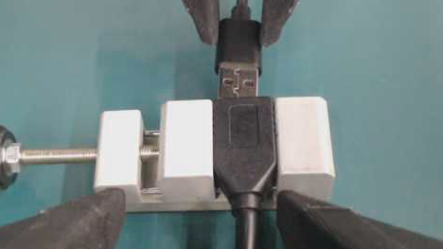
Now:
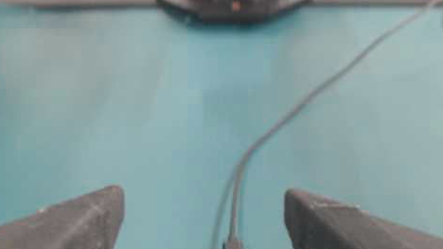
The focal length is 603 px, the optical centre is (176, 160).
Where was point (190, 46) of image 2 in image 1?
out of view
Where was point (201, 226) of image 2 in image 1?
[170, 7]
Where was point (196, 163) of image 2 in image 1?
out of view
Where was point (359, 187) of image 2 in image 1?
out of view
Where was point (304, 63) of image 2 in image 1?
out of view
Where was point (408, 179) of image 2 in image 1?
out of view
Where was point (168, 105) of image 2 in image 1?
out of view
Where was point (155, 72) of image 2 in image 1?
out of view
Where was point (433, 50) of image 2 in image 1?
out of view
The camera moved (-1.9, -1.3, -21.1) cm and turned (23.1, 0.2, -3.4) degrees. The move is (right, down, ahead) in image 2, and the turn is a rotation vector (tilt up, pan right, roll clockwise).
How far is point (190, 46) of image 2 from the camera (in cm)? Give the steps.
Match in image 1: out of view, so can't triangulate
Depth by eye ≈ 66.0 cm
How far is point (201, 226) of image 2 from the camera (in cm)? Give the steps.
Match in image 1: (170, 7)
Lens distortion: small
With the camera's turn undone = (170, 7) rotated by (-23.1, -0.2, 3.4) degrees = (170, 254)
Parallax in x = 170 - 201 = -31 px
Pixels from centre = 170 - 176 = -6 px
Depth = (focal length * move right - pixels from centre * move ahead) / parallax = (603 * (-1.9) - (-6) * (-21.1)) / (-31) = (-1145.7 - 126.6) / (-31) = -1272.3 / (-31) = 41.0 cm
